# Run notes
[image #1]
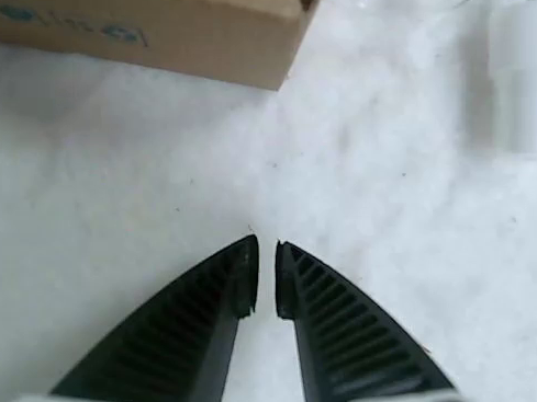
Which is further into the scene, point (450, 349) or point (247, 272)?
point (450, 349)

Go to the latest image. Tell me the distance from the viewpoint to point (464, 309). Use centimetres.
14.7 centimetres

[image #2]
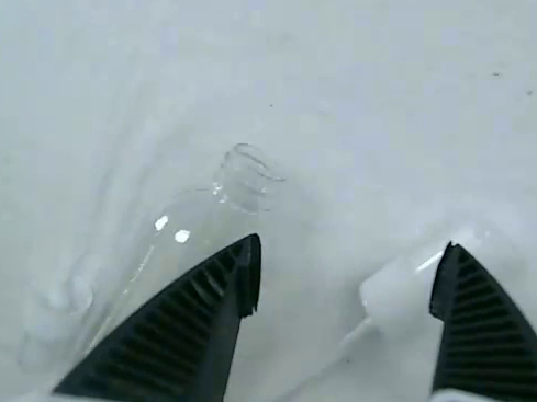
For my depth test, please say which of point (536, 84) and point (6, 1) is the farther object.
point (6, 1)

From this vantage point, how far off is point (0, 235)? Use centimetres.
22.0 centimetres

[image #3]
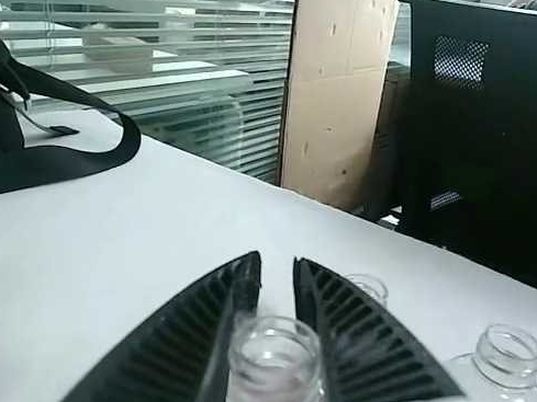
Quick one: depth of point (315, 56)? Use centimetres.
116.2 centimetres

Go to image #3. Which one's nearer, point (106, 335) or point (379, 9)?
point (106, 335)

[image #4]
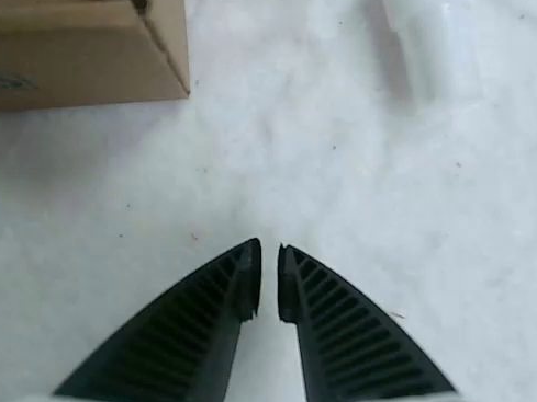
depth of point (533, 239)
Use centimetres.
14.3 centimetres

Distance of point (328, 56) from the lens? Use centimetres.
14.8 centimetres

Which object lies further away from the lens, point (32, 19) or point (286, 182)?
point (286, 182)

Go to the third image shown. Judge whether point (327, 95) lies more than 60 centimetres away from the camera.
yes

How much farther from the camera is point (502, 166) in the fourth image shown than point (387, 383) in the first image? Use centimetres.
5.8 centimetres

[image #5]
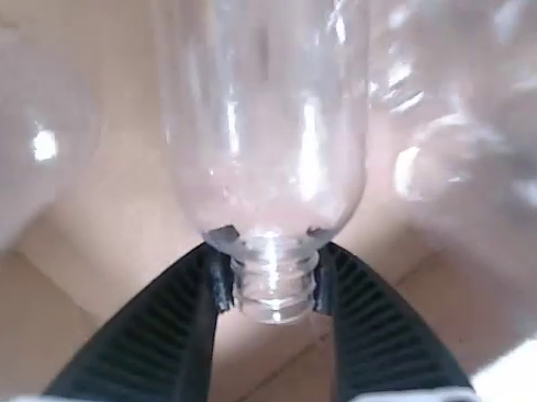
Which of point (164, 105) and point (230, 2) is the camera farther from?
point (164, 105)

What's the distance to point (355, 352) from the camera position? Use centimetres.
9.2 centimetres

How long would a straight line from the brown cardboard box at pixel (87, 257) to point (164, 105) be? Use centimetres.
5.2 centimetres

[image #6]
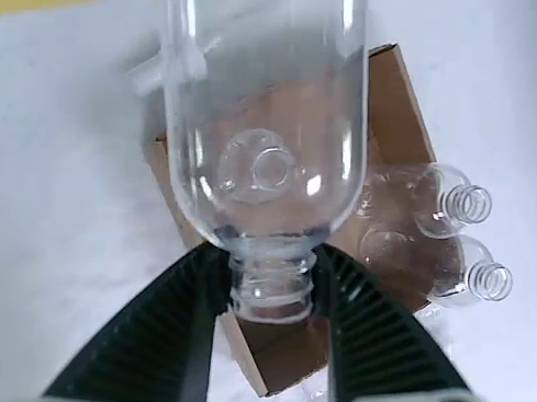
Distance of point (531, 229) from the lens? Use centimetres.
37.2 centimetres

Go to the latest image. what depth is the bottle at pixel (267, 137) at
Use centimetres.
12.1 centimetres

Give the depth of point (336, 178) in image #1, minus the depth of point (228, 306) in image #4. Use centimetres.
3.7 centimetres

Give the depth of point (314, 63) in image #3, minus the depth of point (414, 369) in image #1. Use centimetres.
108.3 centimetres

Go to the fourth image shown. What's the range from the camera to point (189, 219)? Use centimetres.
14.6 centimetres

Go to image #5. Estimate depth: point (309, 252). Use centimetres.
11.8 centimetres

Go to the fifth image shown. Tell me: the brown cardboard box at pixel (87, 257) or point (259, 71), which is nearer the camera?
point (259, 71)

